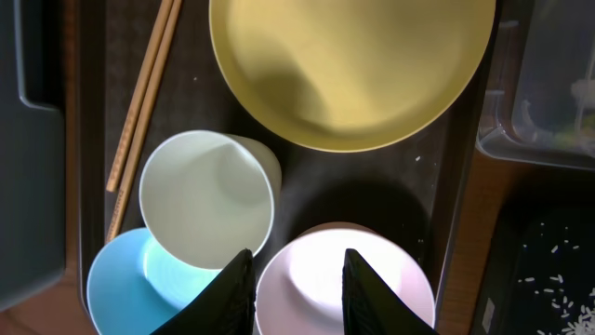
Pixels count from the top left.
### Measure the surface at (456,301) to the surface at (438,16), straight line.
22 cm

### how far is the surface at (229,296) from the surface at (345,75) in real life
19 cm

### Say which is more distant from the camera: the surface at (561,125) or the surface at (114,230).
the surface at (114,230)

### What is the direct line distance between the surface at (350,78) and the surface at (114,230)?
23 cm

